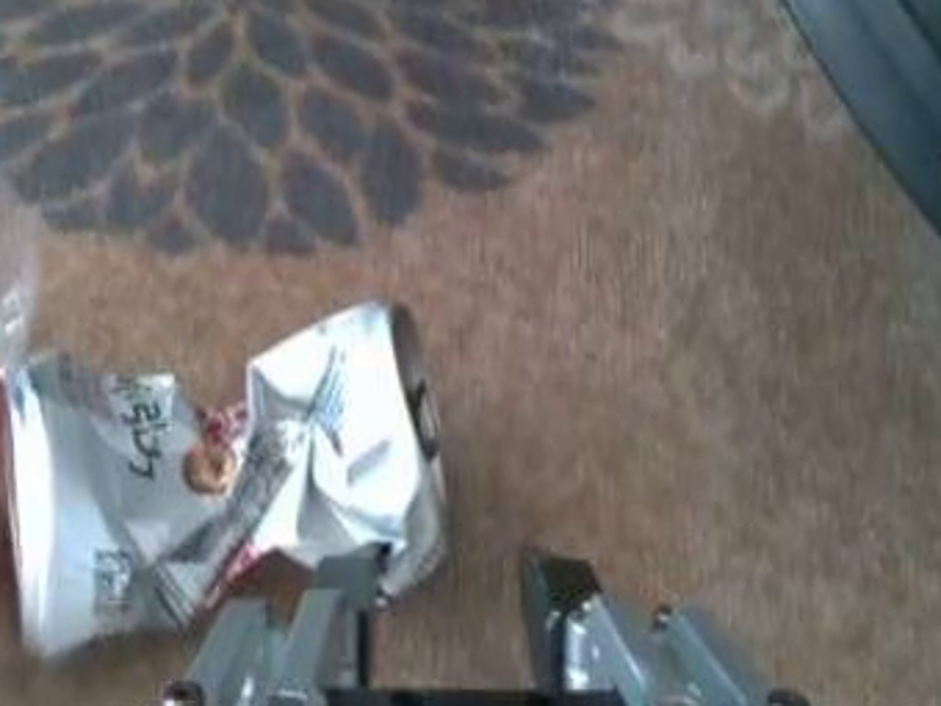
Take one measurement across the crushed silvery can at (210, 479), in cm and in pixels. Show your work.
True size ≈ 10.2 cm
Opposite edges: (12, 510), (436, 444)
Size in the image = sqrt((436 - 12)^2 + (510 - 444)^2) = 429 px
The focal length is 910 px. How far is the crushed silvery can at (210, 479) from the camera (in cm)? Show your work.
Depth = focal length * true size / size in the image = 910 * 10.2 / 429 = 21.6 cm
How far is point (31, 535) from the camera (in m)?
0.21
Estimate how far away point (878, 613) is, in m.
0.25
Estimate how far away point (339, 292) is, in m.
0.32
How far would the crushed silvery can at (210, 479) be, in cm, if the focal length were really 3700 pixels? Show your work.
Depth = focal length * true size / size in the image = 3700 * 10.2 / 429 = 88.0 cm
